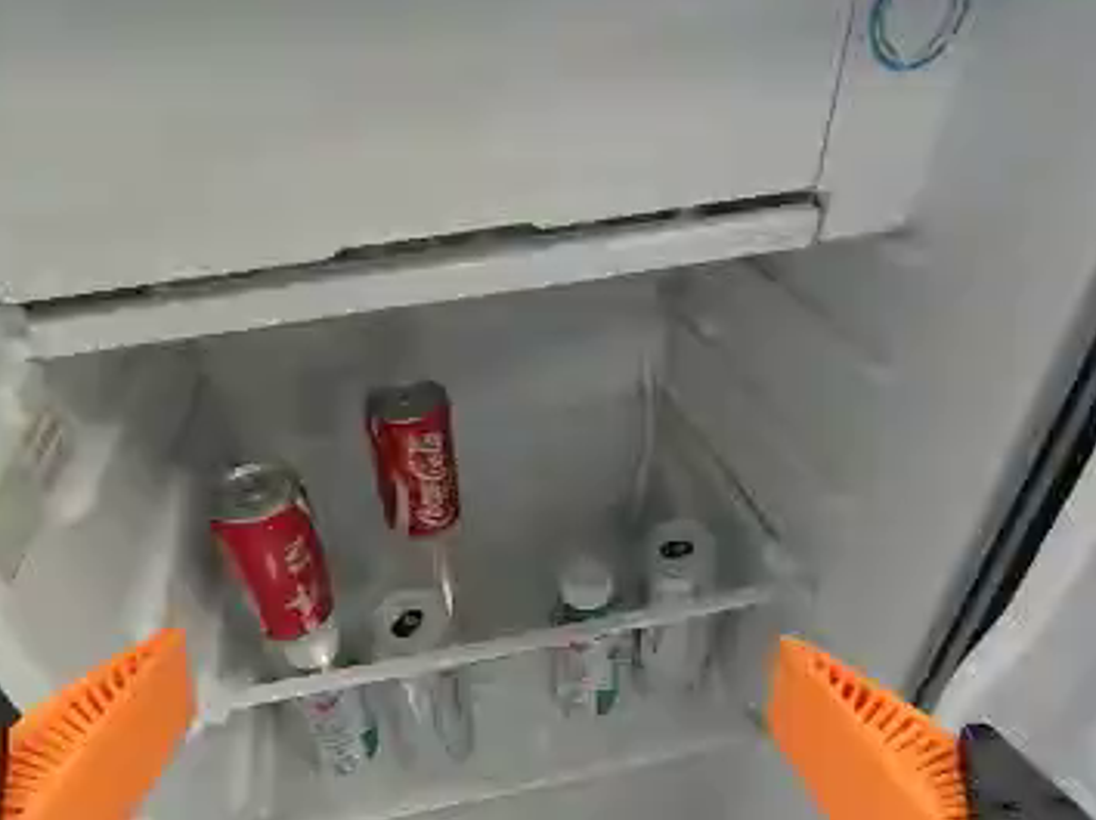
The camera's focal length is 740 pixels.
Query: How much is the width of the red can near [413, 453]? Give it in inches. Roughly is fine.
Result: 2 inches
Query: wondering how long the red can near [413, 453] is
Give it in inches. Roughly is fine.
Result: 4 inches
Query: At what distance from the camera does the red can near [413, 453] appear? Give it in inches. Roughly is fine.
Result: 19 inches
